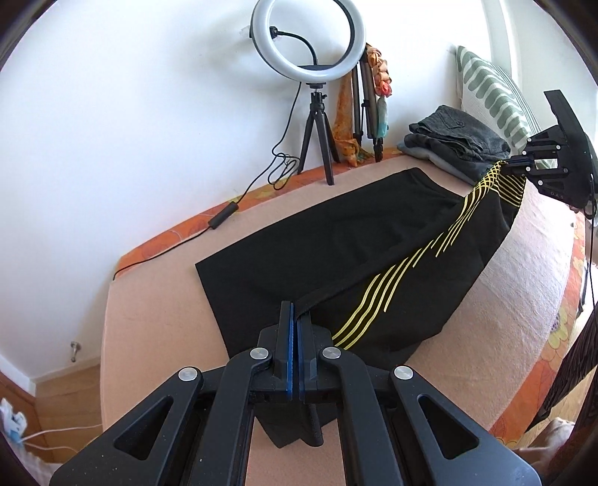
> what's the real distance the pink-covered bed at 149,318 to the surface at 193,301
I get 0.086 meters.
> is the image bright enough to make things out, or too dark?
It's bright enough, and things are easy to make out.
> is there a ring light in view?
Yes, near the top
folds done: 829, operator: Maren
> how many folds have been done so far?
829 folds
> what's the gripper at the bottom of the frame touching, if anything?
It's touching a black piece of fabric.
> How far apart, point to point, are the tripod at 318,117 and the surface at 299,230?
My estimate is 0.261 meters.
